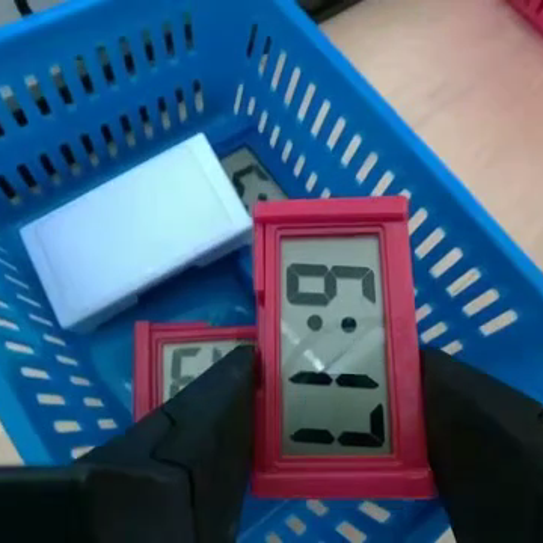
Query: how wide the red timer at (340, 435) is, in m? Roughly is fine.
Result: Maybe 0.03 m.
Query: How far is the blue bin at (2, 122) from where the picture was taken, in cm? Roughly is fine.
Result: 13 cm.
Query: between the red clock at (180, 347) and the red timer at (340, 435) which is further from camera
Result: The more distant is the red clock.
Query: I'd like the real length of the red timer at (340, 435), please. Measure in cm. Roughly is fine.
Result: 6 cm or so.
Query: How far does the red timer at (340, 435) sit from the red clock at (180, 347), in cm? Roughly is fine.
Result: Roughly 5 cm in a straight line.
